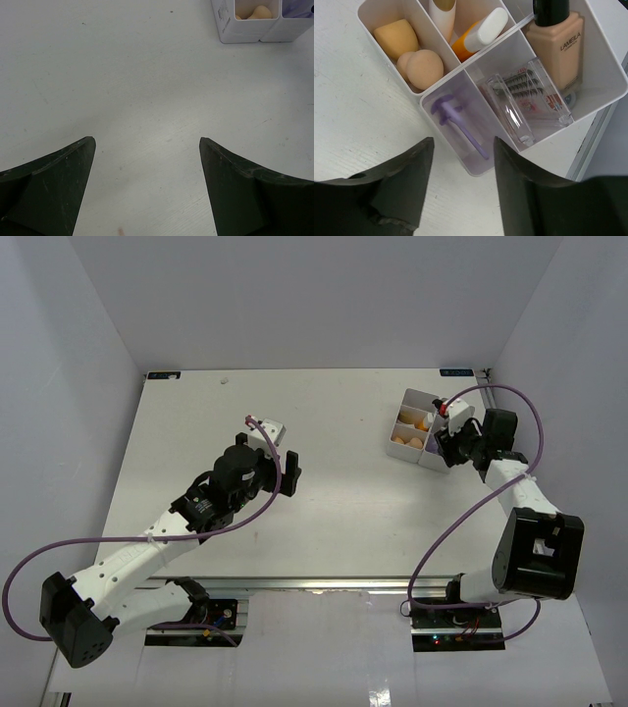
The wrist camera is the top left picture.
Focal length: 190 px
(1) How far ahead of the fingertips, in the direction they point, is the sponge near (257, 11)?
Solution: About 0.338 m.
(2) The sponge near (257, 11) sits on which side of the fingers, left or right?
Solution: Right.
